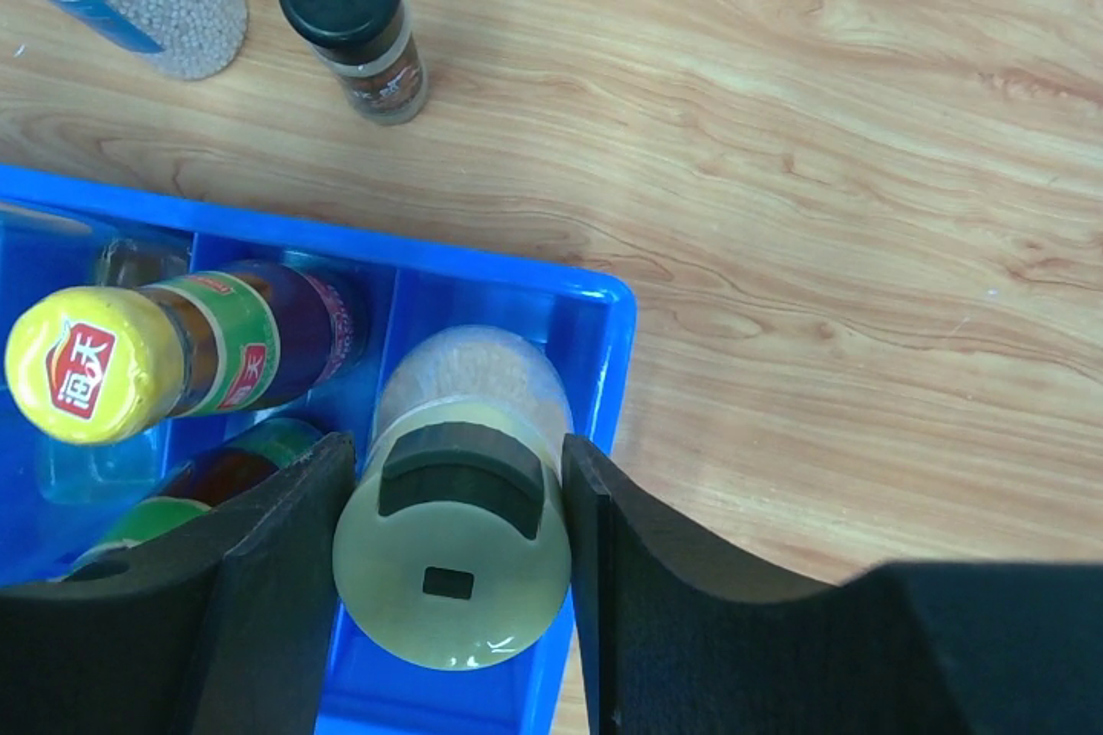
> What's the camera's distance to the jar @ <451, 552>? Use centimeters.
11.4
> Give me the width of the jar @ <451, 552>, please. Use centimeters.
3.9
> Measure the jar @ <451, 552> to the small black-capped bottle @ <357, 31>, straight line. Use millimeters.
176
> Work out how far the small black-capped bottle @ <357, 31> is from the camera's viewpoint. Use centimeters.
21.3
